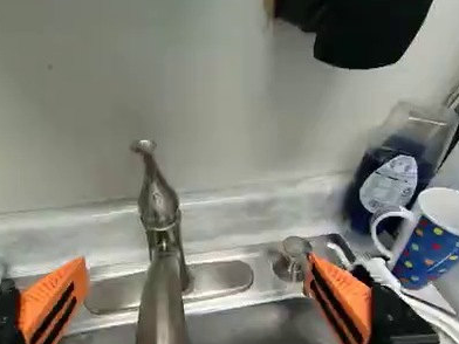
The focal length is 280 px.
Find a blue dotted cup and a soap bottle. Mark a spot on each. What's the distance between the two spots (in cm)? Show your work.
Blue dotted cup: pixel (447, 222), depth ≈ 34.7 cm
Soap bottle: pixel (406, 151), depth ≈ 36.7 cm
Difference across the image ≈ 10.0 cm
Depth difference = 36.7 − 34.7 = 2.0 cm
Total distance = √(difference across the image² + depth difference²) = √(10.0² + 2.0²) = 10.2 cm
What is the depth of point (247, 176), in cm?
45.4
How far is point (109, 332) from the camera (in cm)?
40.4
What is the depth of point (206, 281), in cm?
43.7
